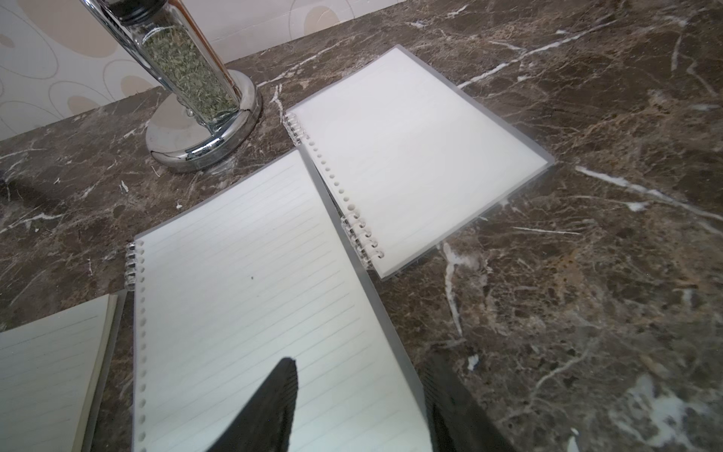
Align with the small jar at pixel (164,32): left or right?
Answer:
left
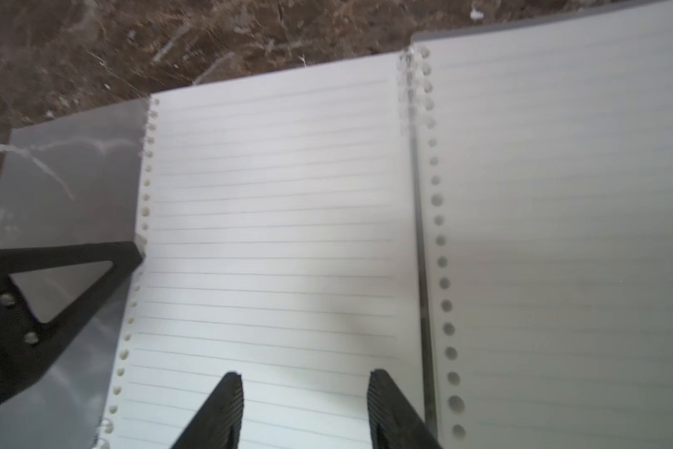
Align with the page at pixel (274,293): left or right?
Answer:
left
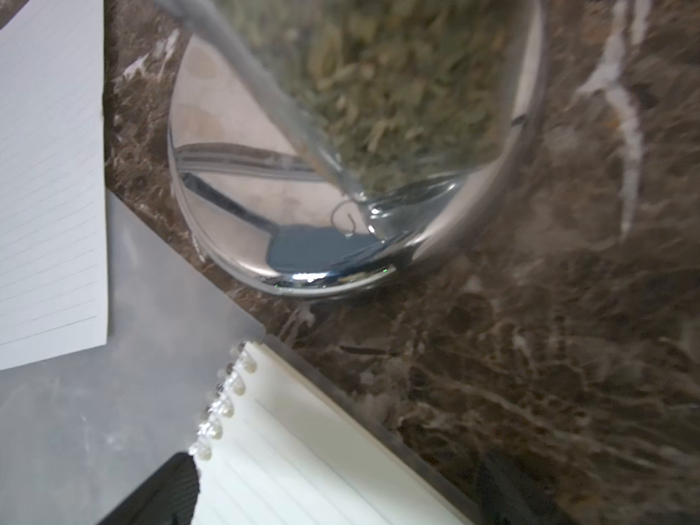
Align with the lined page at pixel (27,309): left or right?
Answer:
left
